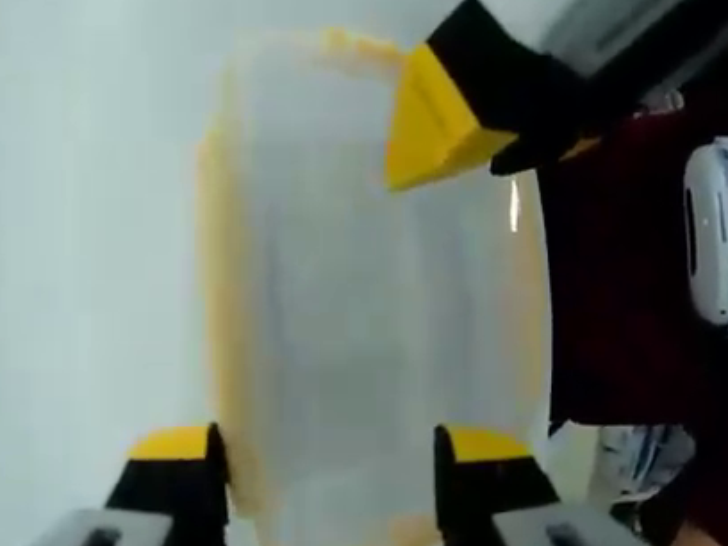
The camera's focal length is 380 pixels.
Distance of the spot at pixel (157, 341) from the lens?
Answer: 0.150m.
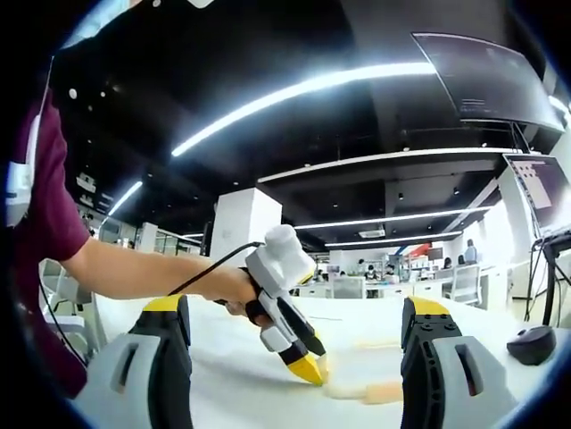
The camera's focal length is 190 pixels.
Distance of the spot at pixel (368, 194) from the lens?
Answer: 3.886m.
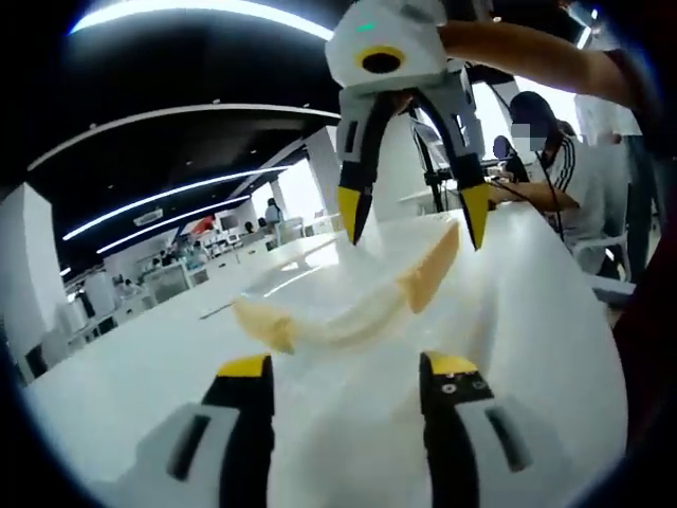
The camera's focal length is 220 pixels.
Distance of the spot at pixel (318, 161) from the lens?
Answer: 4.481m.
